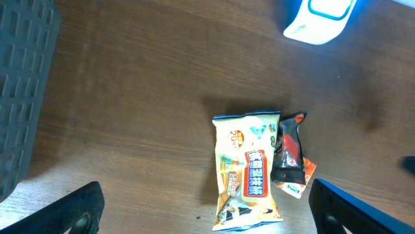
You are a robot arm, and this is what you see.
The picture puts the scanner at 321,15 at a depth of 345 mm.
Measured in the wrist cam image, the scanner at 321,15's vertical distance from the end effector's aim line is 71 mm up.
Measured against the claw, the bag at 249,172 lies right.
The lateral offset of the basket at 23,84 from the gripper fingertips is 262 mm left.
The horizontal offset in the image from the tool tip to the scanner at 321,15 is 188 mm right.
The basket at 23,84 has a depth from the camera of 296 mm.
